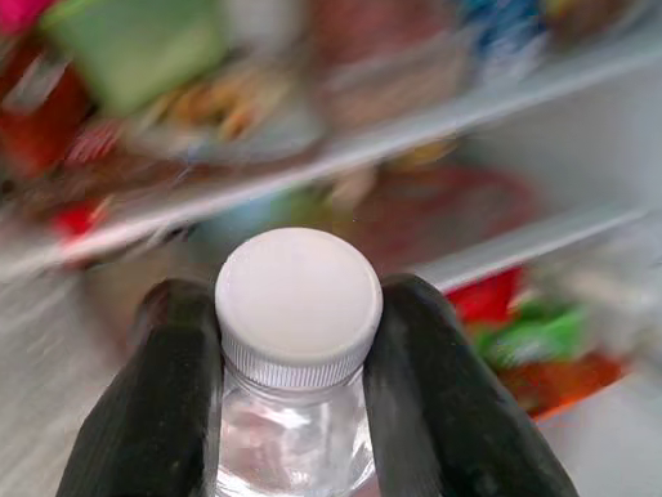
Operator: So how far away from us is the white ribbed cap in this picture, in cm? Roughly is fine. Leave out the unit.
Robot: 9
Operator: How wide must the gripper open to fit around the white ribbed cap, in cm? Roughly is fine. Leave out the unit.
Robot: 3
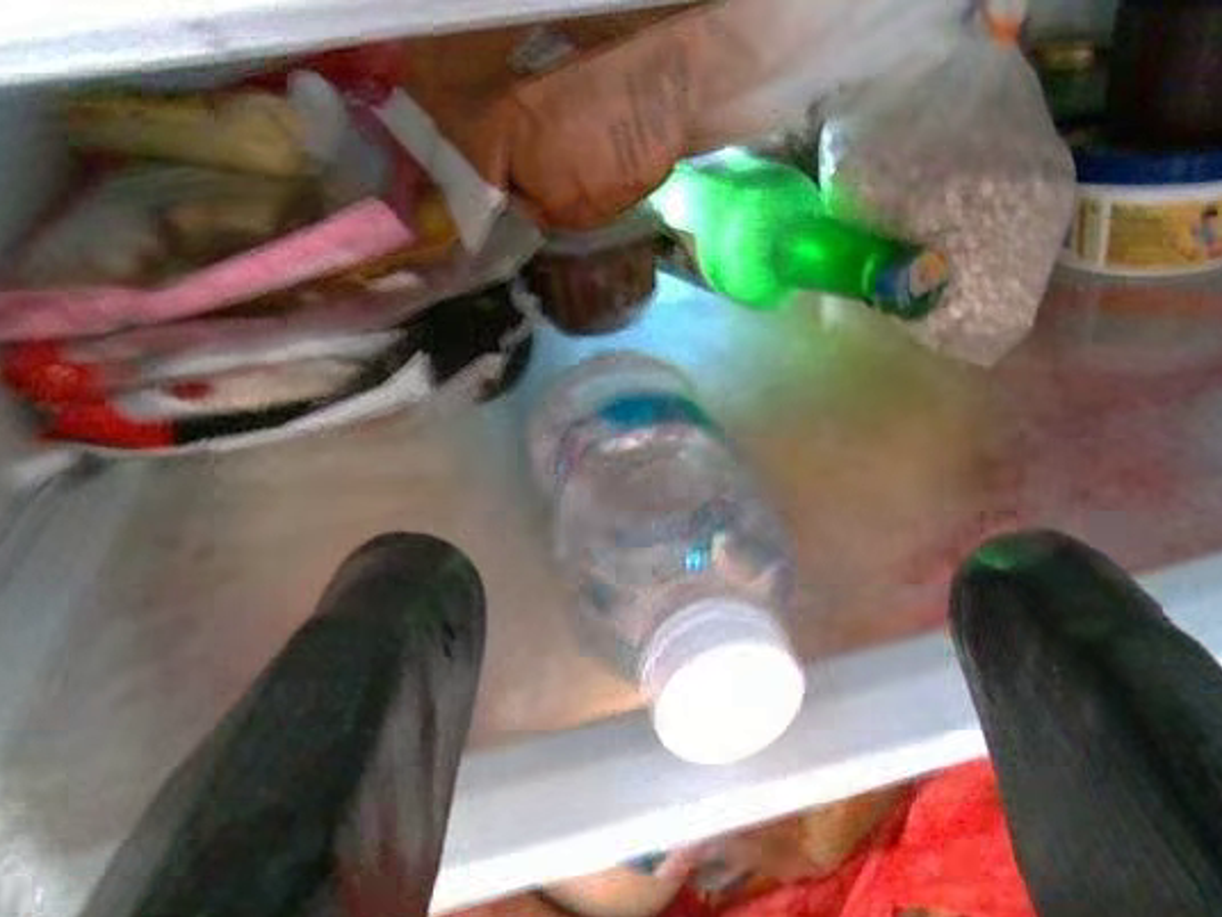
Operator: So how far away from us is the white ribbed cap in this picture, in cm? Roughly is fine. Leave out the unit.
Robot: 18
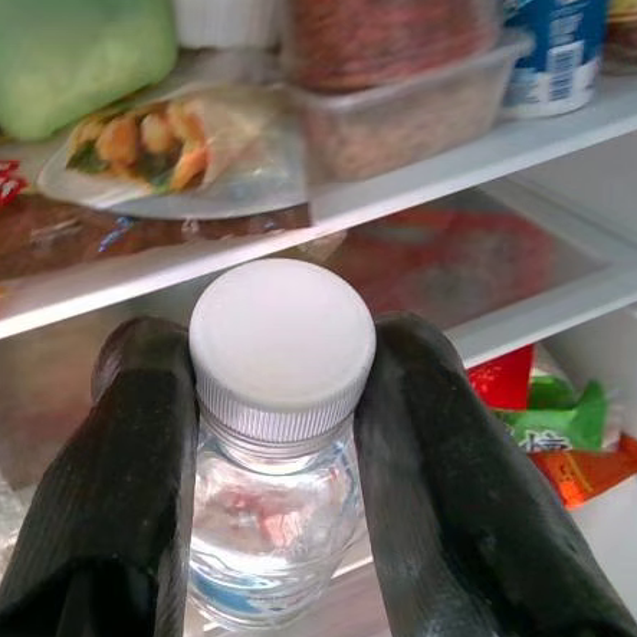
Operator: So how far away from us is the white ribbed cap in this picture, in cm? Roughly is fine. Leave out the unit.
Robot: 9
